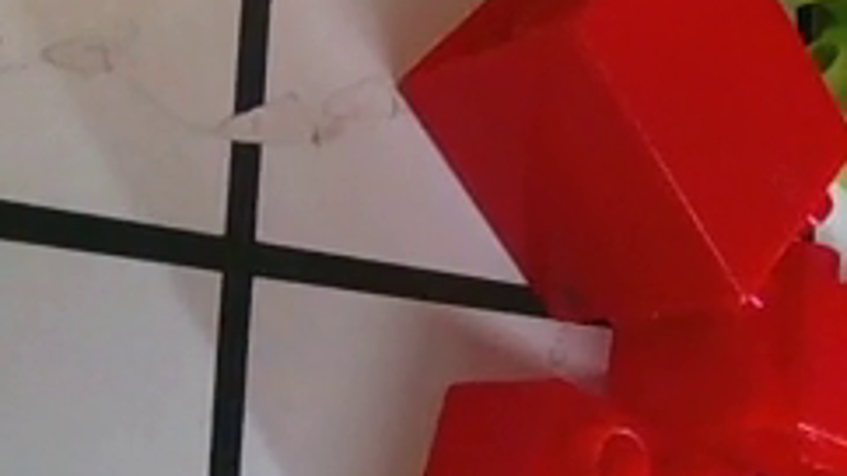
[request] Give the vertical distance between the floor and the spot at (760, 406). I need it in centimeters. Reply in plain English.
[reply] Measured up from the floor, the spot at (760, 406) is at 2.7 cm.
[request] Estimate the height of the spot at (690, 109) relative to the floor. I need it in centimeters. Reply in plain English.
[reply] Relative to the floor, the height of the spot at (690, 109) is 3.1 cm.
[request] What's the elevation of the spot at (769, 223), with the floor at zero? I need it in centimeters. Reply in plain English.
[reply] Relative to the floor, the height of the spot at (769, 223) is 3.1 cm.
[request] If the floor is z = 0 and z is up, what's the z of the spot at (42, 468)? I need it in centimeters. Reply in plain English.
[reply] Relative to the floor, the height of the spot at (42, 468) is 0.0 cm.
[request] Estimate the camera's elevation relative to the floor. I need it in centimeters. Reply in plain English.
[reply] The lens's height over the floor is 13.2 cm.
